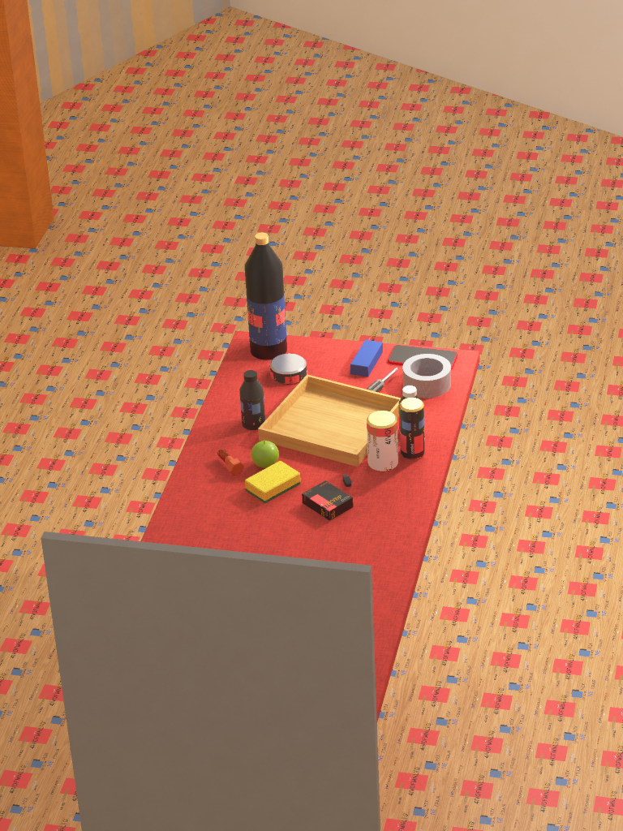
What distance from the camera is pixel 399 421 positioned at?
16.337 ft

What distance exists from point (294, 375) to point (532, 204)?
2430 mm

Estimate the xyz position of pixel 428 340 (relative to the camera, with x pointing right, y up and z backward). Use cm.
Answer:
(35.2, 22.6, -673.9)

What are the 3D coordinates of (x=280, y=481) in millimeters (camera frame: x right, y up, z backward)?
(-67, -142, -4822)

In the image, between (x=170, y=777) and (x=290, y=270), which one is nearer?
(x=170, y=777)

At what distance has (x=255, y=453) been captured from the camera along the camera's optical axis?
4.887 metres

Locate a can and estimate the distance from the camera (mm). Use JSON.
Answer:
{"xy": [412, 428], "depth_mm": 4867}

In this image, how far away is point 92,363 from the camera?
671.4 centimetres

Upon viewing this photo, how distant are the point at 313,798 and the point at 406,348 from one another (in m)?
1.320

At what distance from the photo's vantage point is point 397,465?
4.904 m

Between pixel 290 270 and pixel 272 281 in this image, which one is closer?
pixel 272 281

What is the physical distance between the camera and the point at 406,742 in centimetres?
530.7

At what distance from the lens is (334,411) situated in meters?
5.080

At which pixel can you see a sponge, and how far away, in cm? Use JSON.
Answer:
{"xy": [272, 481], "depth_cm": 482.3}

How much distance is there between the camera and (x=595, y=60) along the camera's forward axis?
767.4cm

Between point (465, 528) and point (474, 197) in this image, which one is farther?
point (474, 197)

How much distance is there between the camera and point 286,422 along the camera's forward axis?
505.1 cm

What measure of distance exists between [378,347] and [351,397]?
0.180 meters

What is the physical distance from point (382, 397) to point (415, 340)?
1.683 meters
